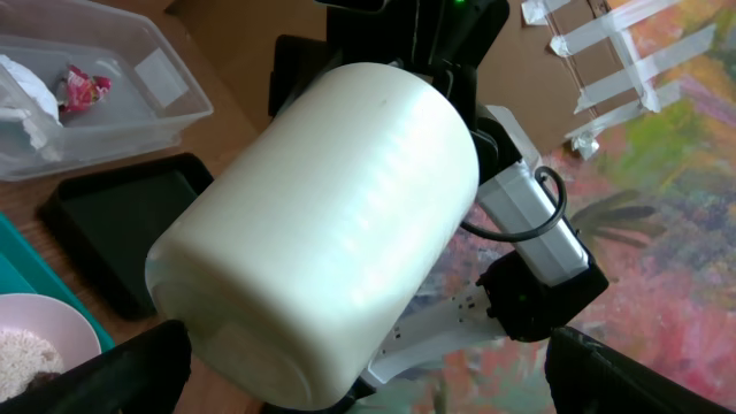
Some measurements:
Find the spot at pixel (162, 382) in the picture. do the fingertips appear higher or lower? Higher.
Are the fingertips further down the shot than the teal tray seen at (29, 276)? Yes.
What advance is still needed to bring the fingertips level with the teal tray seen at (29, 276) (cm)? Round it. Approx. 23 cm.
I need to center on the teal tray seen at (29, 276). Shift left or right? Left.
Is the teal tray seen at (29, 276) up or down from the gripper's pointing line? Down.
